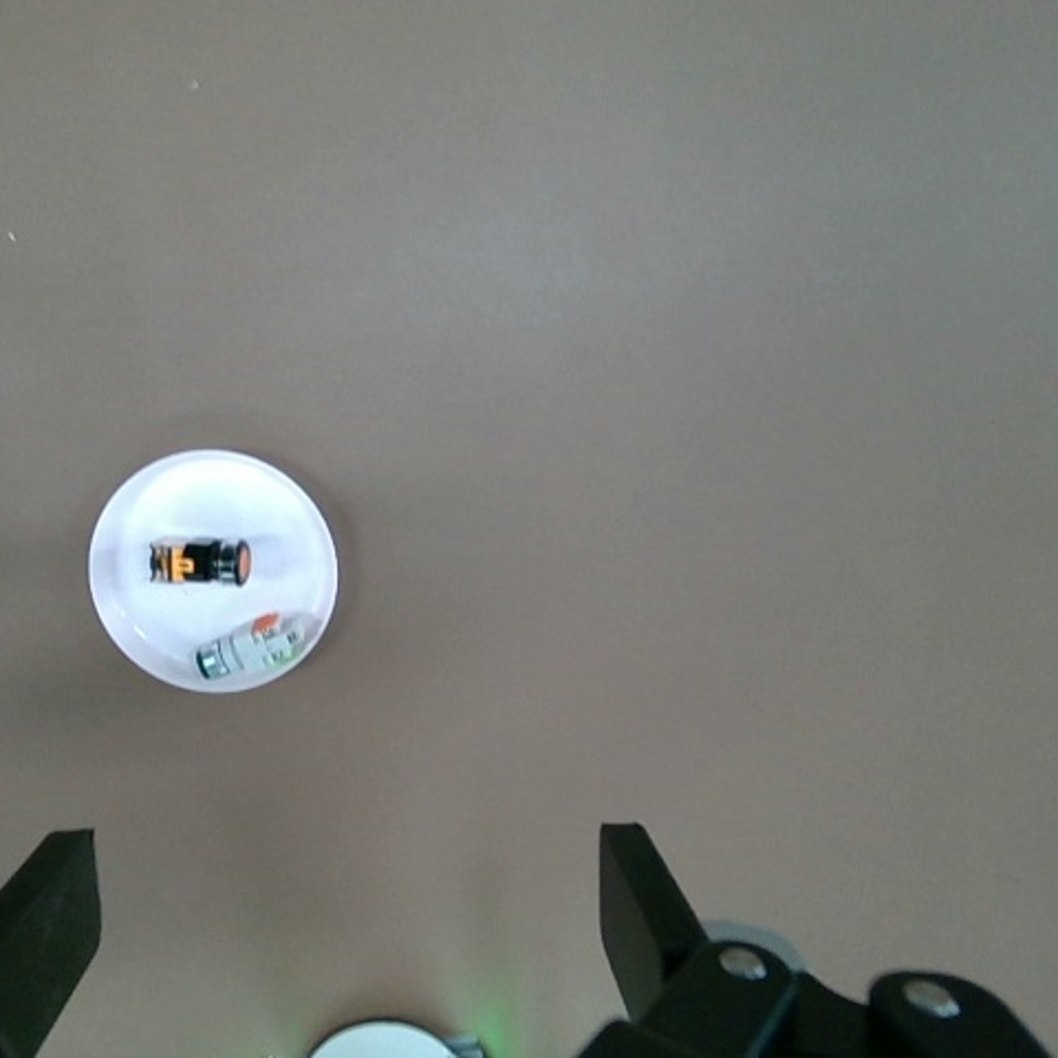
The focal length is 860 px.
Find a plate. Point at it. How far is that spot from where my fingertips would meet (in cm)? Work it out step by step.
Where the fingertips would meet: at (347, 843), depth ≈ 16.4 cm
Plate: at (210, 494), depth ≈ 63.8 cm
Forward = object depth − fingertip depth = 63.8 − 16.4 = 47.4 cm
Right of the fingertips ≈ -13.4 cm
Down from the fingertips ≈ -8.8 cm
Straight-line distance = √(forward² + right² + down²) = √(47.4² + (-13.4)² + (-8.8)²) = 50.0 cm
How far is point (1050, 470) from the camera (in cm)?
66.2
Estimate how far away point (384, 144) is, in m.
0.60
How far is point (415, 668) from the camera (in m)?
0.68
